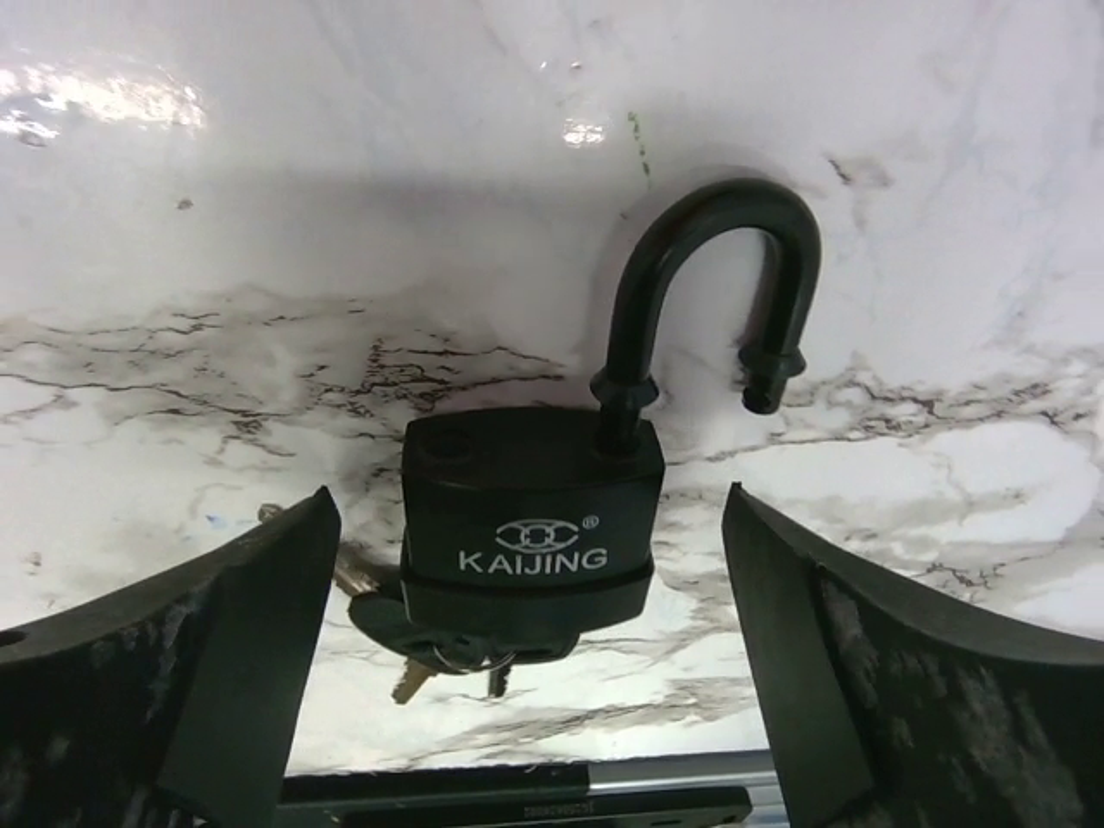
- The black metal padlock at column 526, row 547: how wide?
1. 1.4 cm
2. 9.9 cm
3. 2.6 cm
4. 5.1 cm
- 4.
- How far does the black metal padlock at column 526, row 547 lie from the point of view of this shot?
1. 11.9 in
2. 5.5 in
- 2.
